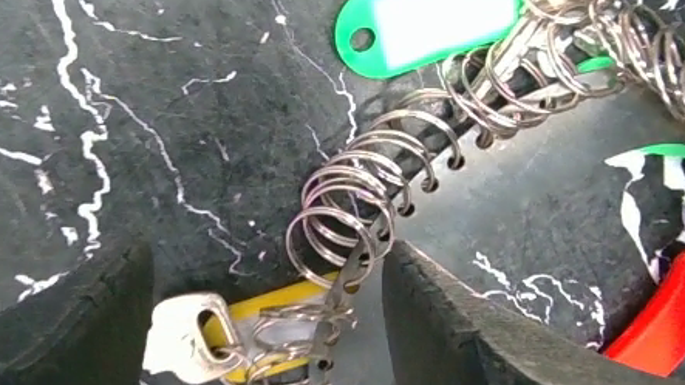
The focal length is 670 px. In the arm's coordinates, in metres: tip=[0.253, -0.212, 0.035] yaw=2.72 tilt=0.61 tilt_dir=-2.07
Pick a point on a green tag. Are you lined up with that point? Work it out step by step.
Green tag: pixel (439, 11)
Spot straight below the gripper: (261, 218)
Gap right in the picture ≈ 0.041 m
Gap up in the picture ≈ 0.051 m
Picture right, in the arm's axes = (cos(yaw), sin(yaw)) = (cos(2.72), sin(2.72)) = (-0.912, 0.409)
Picture up, in the arm's axes = (-sin(yaw), cos(yaw)) = (-0.409, -0.912)
Move = gap right * picture right + gap up * picture up = 0.041 * (-0.912, 0.409) + 0.051 * (-0.409, -0.912) = (-0.058, -0.030) m
Goal = tip + move = (0.253, -0.212) + (-0.058, -0.030) = (0.195, -0.242) m
Distance to move = sqrt((-0.058)^2 + (-0.030)^2) = 0.065 m
Lined up (within 0.02 m)? 0.065 >= 0.02, so no
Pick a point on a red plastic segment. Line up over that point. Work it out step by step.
Red plastic segment: pixel (662, 336)
Spot straight below the gripper: (261, 218)
Gap right in the picture ≈ 0.105 m
Gap up in the picture ≈ -0.032 m
Picture right, in the arm's axes = (cos(yaw), sin(yaw)) = (cos(2.72), sin(2.72)) = (-0.912, 0.409)
Picture up, in the arm's axes = (-sin(yaw), cos(yaw)) = (-0.409, -0.912)
Move = gap right * picture right + gap up * picture up = 0.105 * (-0.912, 0.409) + (-0.032) * (-0.409, -0.912) = (-0.083, 0.072) m
Goal = tip + move = (0.253, -0.212) + (-0.083, 0.072) = (0.170, -0.140) m
Distance to move = sqrt((-0.083)^2 + 0.072^2) = 0.110 m
Lined up to begin with (within 0.02 m)? 0.110 >= 0.02, so no
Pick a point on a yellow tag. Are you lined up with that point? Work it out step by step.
Yellow tag: pixel (299, 293)
Spot straight below the gripper: (261, 218)
Gap right in the picture ≈ 0.009 m
Gap up in the picture ≈ -0.021 m
Picture right, in the arm's axes = (cos(yaw), sin(yaw)) = (cos(2.72), sin(2.72)) = (-0.912, 0.409)
Picture up, in the arm's axes = (-sin(yaw), cos(yaw)) = (-0.409, -0.912)
Move = gap right * picture right + gap up * picture up = 0.009 * (-0.912, 0.409) + (-0.021) * (-0.409, -0.912) = (0.000, 0.023) m
Goal = tip + move = (0.253, -0.212) + (0.000, 0.023) = (0.253, -0.189) m
Distance to move = sqrt(0.000^2 + 0.023^2) = 0.023 m
Lined up (within 0.02 m)? 0.023 >= 0.02, so no
